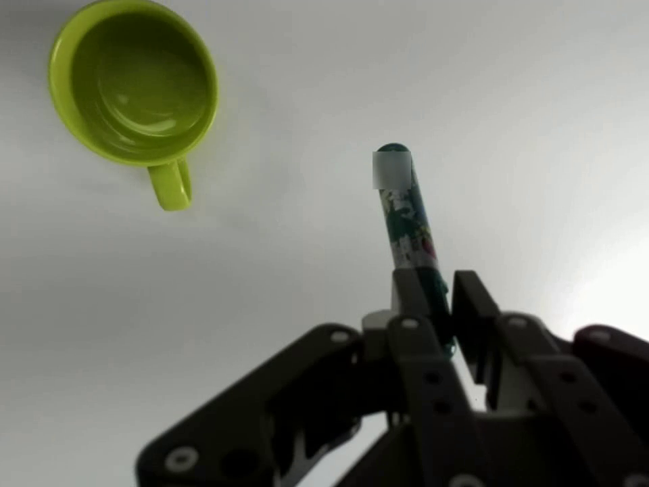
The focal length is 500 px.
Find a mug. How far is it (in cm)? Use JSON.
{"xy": [143, 88], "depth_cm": 34.5}
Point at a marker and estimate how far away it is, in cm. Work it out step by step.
Position in the image: (411, 230)
Opposite edges: (389, 238), (429, 227)
Apparent size = √((429 − 389)² + (238 − 227)²) = 41 px
True size ≈ 1.6 cm
Distance = focal length × true size / apparent size = 500 × 1.6 / 41 = 19.5 cm
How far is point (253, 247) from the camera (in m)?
0.41
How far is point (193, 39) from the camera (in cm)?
26.4
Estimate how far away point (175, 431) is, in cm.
9.0
